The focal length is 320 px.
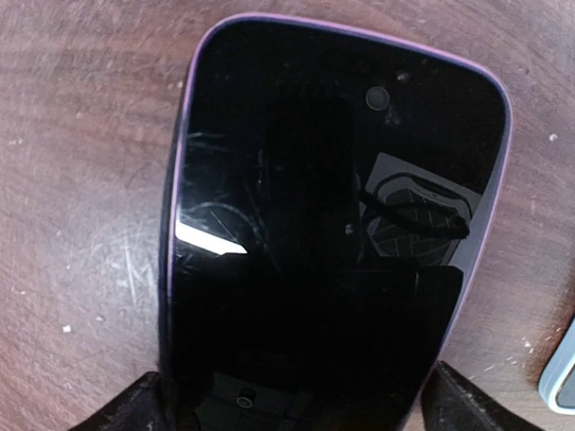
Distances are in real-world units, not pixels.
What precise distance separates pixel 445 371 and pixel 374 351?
0.078 ft

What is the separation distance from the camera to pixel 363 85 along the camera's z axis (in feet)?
0.253

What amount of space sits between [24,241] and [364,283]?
11.6 cm

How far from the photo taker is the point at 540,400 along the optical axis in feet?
0.310

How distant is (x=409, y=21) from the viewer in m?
0.075

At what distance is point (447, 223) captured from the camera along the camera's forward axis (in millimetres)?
82

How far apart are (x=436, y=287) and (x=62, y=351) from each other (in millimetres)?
134

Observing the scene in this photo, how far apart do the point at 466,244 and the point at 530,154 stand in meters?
0.037

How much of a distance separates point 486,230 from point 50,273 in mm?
143

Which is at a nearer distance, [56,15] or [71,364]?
[56,15]

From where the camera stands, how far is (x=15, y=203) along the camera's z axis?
8.6 centimetres

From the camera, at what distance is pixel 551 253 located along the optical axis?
0.084 metres

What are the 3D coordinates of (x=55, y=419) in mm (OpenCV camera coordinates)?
(-110, 96, 103)

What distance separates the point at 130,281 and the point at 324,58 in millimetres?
85

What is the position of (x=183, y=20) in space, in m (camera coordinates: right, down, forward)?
(-0.030, -0.055, 0.076)

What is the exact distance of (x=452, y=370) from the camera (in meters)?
0.079

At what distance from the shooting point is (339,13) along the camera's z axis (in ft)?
0.247

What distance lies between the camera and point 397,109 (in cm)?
7.8

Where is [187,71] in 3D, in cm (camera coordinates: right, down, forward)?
(-2.7, -3.9, 7.9)
